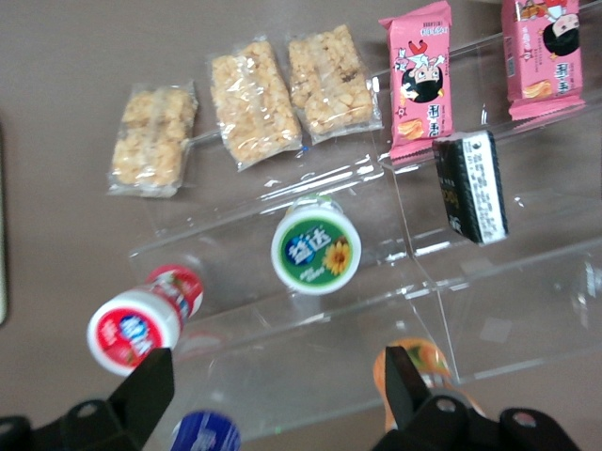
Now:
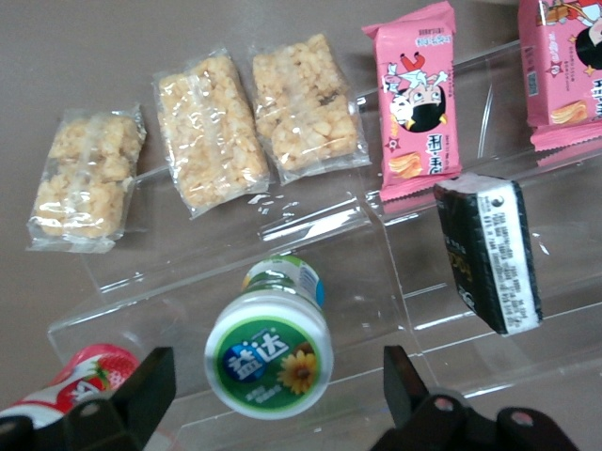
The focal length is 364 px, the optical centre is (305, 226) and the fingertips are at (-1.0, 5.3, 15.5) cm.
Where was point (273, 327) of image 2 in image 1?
[321, 225]
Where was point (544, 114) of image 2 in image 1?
[519, 90]
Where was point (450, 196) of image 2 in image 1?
[443, 146]
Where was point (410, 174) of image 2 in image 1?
[414, 136]
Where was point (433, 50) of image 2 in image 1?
[433, 38]
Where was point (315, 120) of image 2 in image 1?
[340, 93]
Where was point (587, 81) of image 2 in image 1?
[551, 65]
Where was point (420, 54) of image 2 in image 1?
[424, 42]
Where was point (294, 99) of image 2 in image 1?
[323, 76]
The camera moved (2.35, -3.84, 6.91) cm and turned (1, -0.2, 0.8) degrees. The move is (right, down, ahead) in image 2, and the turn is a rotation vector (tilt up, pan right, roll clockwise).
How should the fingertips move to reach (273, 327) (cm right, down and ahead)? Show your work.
Match in image 1: (321, 225)
Lens distortion: small
Without the rotation = (321, 225) rotated by (-1, 0.2, -0.8) degrees = (322, 231)
Shift in y = 231 - 327 = -96 px
Pixels from centre = 231 - 226 = 5 px
Depth = (focal length × move down - pixels from centre × move ahead) / shift = (364 × (-3.84) - 5 × 6.91) / (-96) = (-1397.76 - 34.55) / (-96) = -1432.31 / (-96) = 14.9 cm
Right of the camera = (x - centre x) × depth / focal length = (273 - 305) × 14.9 / 364 = -1.3 cm
Down from the camera = (y - centre y) × depth / focal length = (327 - 226) × 14.9 / 364 = 4.1 cm
Offset = (right, down, depth) - fingertips = (-1.3, 4.1, 14.9) - (-1.0, 5.3, 15.5) = (-0.3, -1.2, -0.6) cm
Would closing now pinch that exact spot? maybe
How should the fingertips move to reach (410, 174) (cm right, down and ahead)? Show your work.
Match in image 1: (414, 136)
Lens distortion: small
Without the rotation = (414, 136) rotated by (-1, 0.2, -0.8) degrees = (414, 141)
Shift in y = 141 - 174 = -33 px
Pixels from centre = 141 - 226 = -85 px
Depth = (focal length × move down - pixels from centre × move ahead) / shift = (364 × (-3.84) - (-85) × 6.91) / (-33) = (-1397.76 - (-587.35)) / (-33) = -810.41 / (-33) = 24.6 cm
Right of the camera = (x - centre x) × depth / focal length = (410 - 305) × 24.6 / 364 = 7.1 cm
Down from the camera = (y - centre y) × depth / focal length = (174 - 226) × 24.6 / 364 = -3.5 cm
Offset = (right, down, depth) - fingertips = (7.1, -3.5, 24.6) - (-1.0, 5.3, 15.5) = (8.1, -8.8, 9.1) cm
Would closing now pinch that exact spot? no
